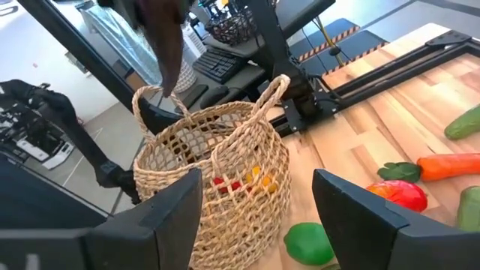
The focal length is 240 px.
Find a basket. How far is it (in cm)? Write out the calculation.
Position in the image: (238, 154)
Opposite edges: (134, 174), (289, 172)
Size in pixels = √((289 - 134)² + (174 - 172)²) = 155 px
Physical size ≈ 28.2 cm
Distance = focal length · physical size / size in pixels = 240 · 28.2 / 155 = 43.7 cm
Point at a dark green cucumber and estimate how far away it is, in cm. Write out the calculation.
Position in the image: (463, 127)
Opposite edges: (460, 116), (469, 134)
Size in pixels = √((469 - 460)² + (134 - 116)²) = 20 px
Physical size ≈ 3.4 cm
Distance = focal length · physical size / size in pixels = 240 · 3.4 / 20 = 40.8 cm
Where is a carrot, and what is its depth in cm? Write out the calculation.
Position in the image: (440, 166)
Opposite edges: (447, 154), (450, 176)
Size in pixels = √((450 - 447)² + (176 - 154)²) = 22 px
Physical size ≈ 3.5 cm
Distance = focal length · physical size / size in pixels = 240 · 3.5 / 22 = 38.2 cm
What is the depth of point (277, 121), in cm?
70.1
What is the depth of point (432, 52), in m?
0.589
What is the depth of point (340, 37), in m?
2.586
